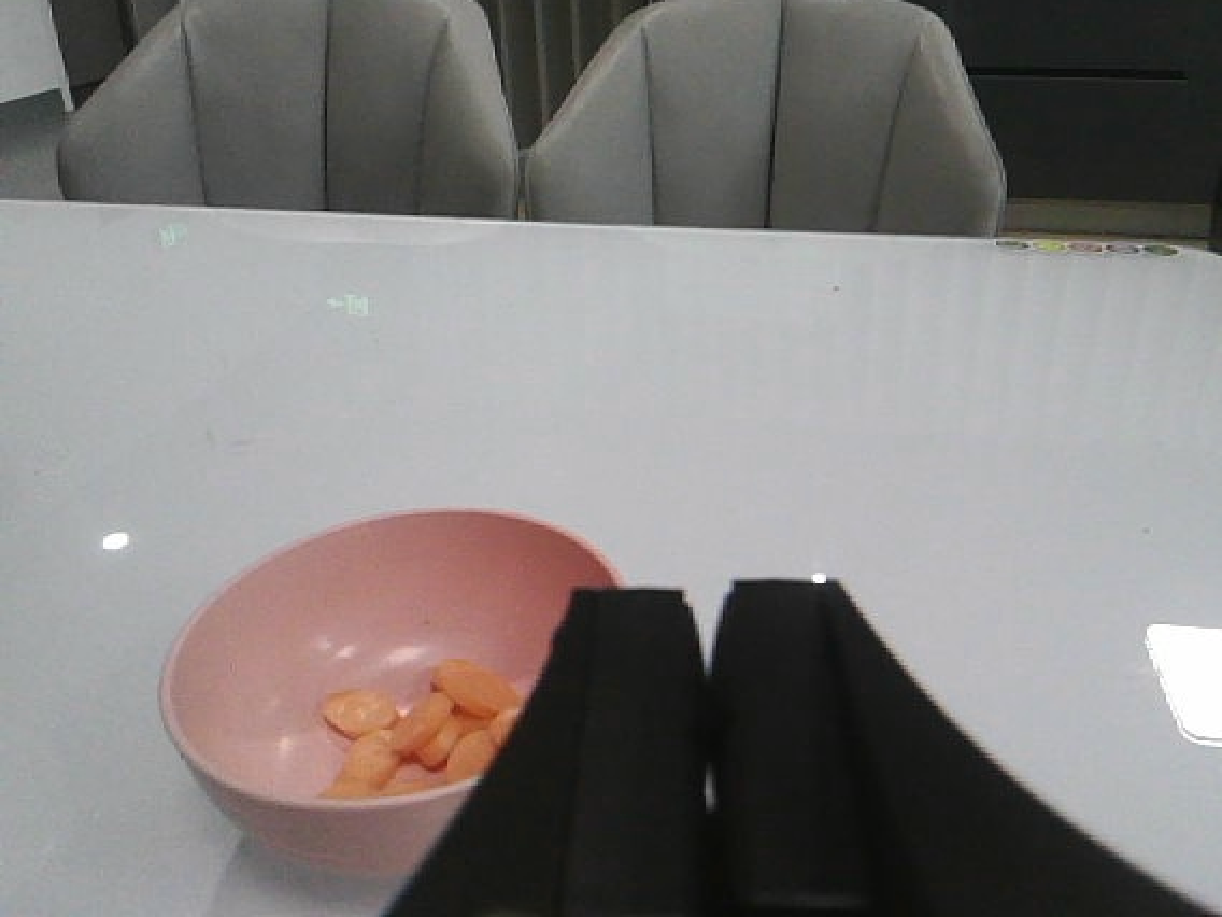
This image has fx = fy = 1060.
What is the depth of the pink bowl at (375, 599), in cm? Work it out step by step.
Actual size ≈ 12.6 cm
Edges: (243, 829), (467, 511)
Size in the image = √((467 − 243)² + (829 − 511)²) = 389 px
Distance from the camera = focal length × actual size / size in the image = 1060 × 12.6 / 389 = 34.3 cm
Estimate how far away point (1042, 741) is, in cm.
36.1
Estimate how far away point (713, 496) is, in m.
0.50
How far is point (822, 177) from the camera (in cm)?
112.8
